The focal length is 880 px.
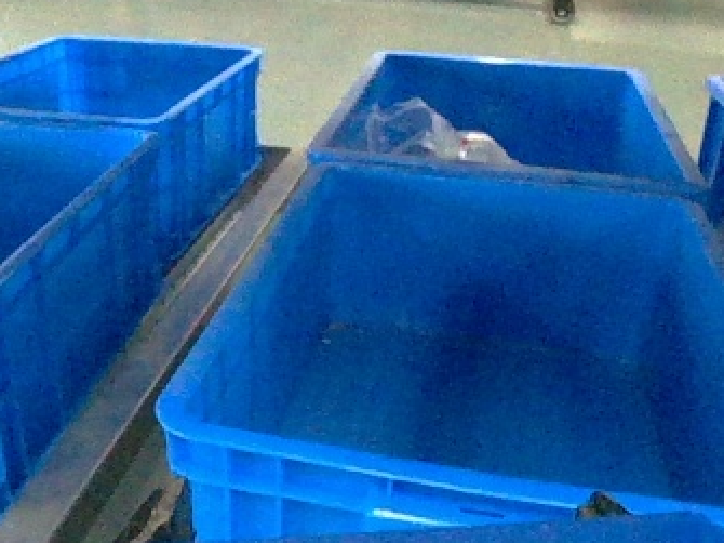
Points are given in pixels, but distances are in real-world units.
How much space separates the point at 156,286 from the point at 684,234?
1.605ft

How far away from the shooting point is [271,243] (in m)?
0.607

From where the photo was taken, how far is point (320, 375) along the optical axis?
0.754 m

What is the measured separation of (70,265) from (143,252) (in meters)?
0.176

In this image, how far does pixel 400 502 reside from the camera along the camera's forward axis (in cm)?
39.8

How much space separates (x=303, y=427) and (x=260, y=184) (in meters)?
0.570

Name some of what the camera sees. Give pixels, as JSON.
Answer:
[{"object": "empty blue bin", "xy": [502, 293]}]

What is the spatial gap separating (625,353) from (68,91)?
898mm

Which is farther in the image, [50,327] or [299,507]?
[50,327]

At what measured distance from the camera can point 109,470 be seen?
0.601m

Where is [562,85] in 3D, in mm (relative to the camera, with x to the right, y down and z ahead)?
(262, -244, 1182)

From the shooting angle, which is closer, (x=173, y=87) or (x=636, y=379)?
(x=636, y=379)

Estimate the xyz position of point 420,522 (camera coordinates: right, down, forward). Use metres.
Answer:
(0.027, 0.117, 0.400)

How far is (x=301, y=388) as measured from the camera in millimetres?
733

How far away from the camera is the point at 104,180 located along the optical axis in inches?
27.76

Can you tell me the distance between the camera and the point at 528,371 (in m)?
0.777

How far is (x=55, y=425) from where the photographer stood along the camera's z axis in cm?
63.3

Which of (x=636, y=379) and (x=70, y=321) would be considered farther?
(x=636, y=379)
